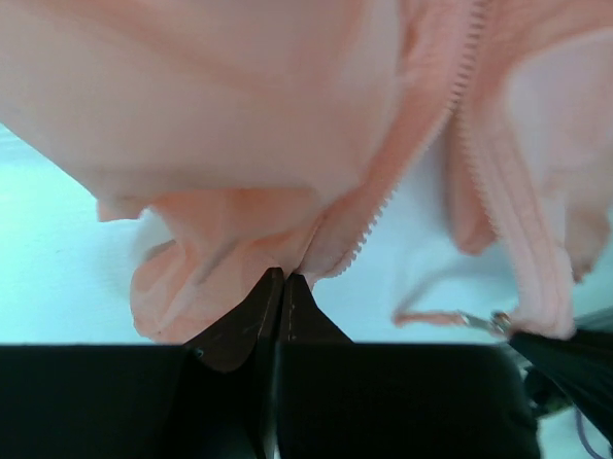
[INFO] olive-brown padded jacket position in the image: no olive-brown padded jacket in view
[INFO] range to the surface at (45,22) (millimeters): 107
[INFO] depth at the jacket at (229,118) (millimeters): 130
